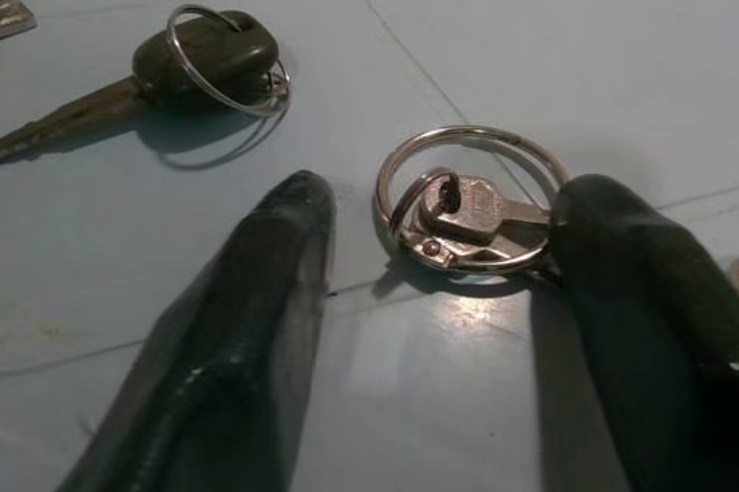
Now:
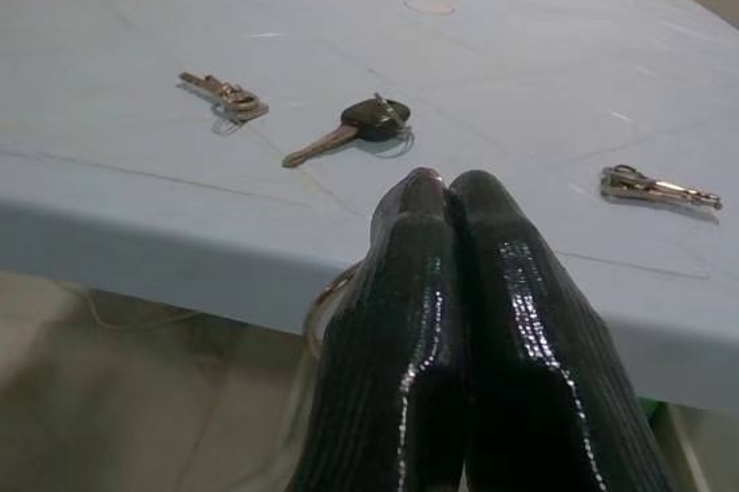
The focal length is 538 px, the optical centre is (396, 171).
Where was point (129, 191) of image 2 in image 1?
out of view
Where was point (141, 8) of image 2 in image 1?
out of view
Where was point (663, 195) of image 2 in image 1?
out of view
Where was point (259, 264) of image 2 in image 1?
out of view
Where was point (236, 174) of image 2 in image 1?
out of view
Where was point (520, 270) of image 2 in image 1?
on the gripper
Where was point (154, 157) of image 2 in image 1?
out of view
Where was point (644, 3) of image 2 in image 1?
out of view
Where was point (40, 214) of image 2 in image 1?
out of view
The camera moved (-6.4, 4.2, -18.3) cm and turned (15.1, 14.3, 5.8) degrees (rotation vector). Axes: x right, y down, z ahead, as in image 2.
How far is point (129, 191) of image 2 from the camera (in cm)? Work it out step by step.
In image 1: out of view, so can't triangulate
Depth by eye ≈ 20.7 cm
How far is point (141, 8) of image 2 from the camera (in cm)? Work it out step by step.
In image 1: out of view, so can't triangulate
Depth by eye ≈ 38.6 cm
